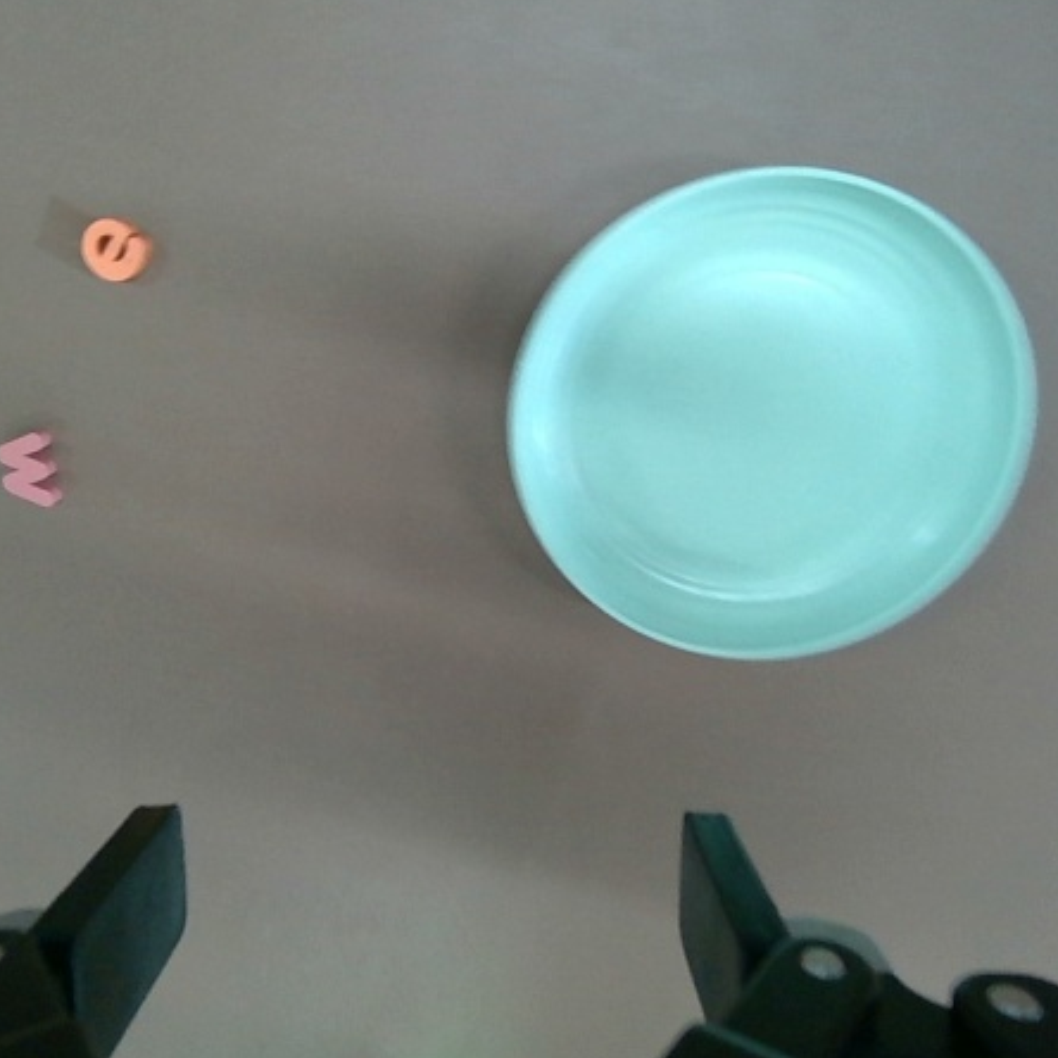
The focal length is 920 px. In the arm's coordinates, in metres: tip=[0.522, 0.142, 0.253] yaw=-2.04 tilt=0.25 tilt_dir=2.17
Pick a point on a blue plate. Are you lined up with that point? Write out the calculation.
Blue plate: at (771, 391)
Where the gripper would land: (534, 468)
Error right in the picture ≈ 0.095 m
Error up in the picture ≈ 0.030 m
Picture right, in the arm's axes = (cos(yaw), sin(yaw)) = (cos(-2.04), sin(-2.04)) = (-0.452, -0.892)
Picture up, in the arm's axes = (-sin(yaw), cos(yaw)) = (0.892, -0.452)
Move = error right × picture right + error up × picture up = 0.095 × (-0.452, -0.892) + 0.030 × (0.892, -0.452) = (-0.016, -0.098) m
New position = tip + move = (0.522, 0.142) + (-0.016, -0.098) = (0.506, 0.044) m
Distance to move = √((-0.016)² + (-0.098)²) = 0.099 m
Lined up (within 0.02 m)? 0.099 ≥ 0.02, so no
